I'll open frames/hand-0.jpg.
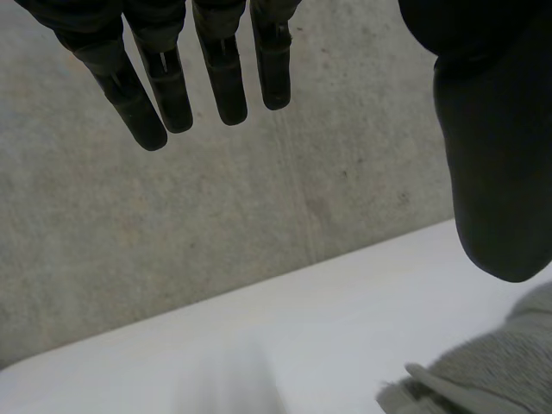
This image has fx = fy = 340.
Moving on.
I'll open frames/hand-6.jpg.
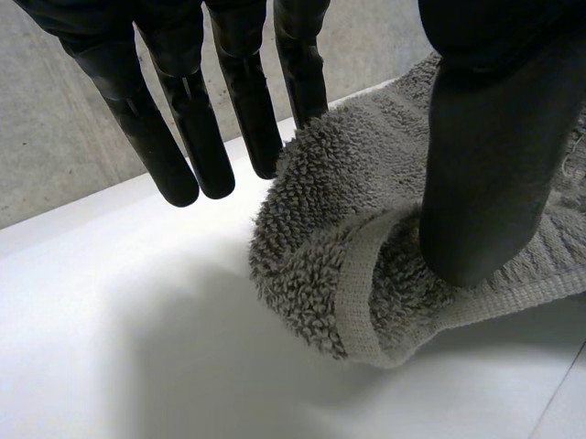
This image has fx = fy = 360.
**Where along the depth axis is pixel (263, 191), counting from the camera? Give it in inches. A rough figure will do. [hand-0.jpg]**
Around 24 inches.

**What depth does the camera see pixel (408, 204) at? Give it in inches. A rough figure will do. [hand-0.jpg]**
Around 27 inches.

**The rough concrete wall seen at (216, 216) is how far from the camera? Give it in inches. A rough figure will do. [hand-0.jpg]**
Around 24 inches.

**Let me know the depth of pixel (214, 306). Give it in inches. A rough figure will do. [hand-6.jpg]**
Around 8 inches.

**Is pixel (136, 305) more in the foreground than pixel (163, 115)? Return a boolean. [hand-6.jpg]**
True

